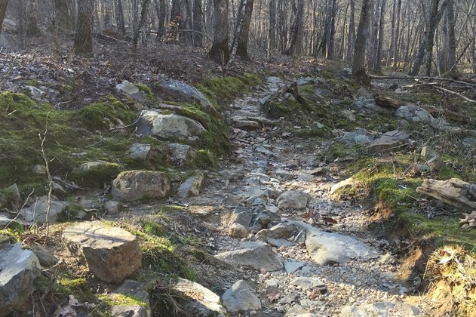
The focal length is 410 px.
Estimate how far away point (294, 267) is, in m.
4.059
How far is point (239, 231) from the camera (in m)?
4.496
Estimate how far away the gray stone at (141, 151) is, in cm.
570.7
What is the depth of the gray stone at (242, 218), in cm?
475.8
